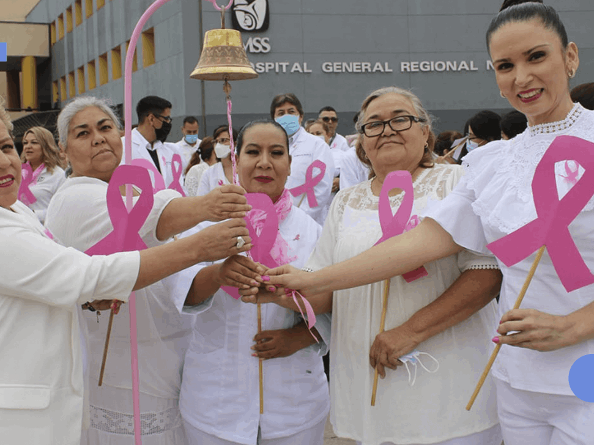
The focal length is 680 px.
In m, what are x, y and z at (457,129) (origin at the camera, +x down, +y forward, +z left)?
(-2.23, 16.23, -3.83)

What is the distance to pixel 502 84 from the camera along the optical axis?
1.89 m

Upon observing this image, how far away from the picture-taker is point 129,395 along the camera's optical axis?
286 cm

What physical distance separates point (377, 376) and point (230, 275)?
0.63 metres

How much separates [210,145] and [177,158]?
58.4 inches

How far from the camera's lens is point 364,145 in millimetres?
2528

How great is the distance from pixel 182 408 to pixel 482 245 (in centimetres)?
136

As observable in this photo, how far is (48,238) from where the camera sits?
2.12 metres

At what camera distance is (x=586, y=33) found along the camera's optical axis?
16173 millimetres

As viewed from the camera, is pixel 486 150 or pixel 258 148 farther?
pixel 258 148

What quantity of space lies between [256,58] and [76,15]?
1347 cm

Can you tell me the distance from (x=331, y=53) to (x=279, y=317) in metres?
14.2

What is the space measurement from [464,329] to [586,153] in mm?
874

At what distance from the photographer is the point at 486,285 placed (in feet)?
7.49

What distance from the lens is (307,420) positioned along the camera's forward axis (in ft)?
8.65

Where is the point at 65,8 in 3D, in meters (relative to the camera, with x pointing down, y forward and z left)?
(-8.75, 27.60, 9.46)

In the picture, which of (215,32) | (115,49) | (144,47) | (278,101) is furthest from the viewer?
(115,49)

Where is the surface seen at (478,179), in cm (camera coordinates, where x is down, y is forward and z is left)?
(-13, 208, -56)

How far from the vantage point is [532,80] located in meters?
1.81

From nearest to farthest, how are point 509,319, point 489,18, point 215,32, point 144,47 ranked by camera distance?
point 509,319
point 215,32
point 489,18
point 144,47

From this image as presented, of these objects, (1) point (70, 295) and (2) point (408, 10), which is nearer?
(1) point (70, 295)

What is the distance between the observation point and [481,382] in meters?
2.01
